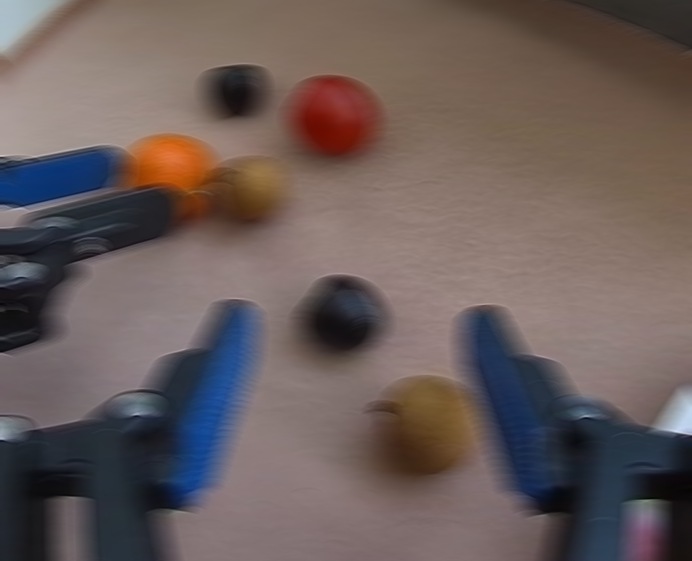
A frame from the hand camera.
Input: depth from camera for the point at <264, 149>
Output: approximately 19.9 centimeters
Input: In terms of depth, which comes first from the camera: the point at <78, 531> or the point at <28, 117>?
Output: the point at <78, 531>
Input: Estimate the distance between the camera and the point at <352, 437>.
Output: approximately 14.6 centimeters
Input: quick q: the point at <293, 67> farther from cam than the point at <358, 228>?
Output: yep
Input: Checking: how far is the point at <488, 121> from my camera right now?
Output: approximately 18.9 centimeters
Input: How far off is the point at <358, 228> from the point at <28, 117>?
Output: approximately 22.1 centimeters
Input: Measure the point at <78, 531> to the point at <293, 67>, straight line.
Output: approximately 22.8 centimeters
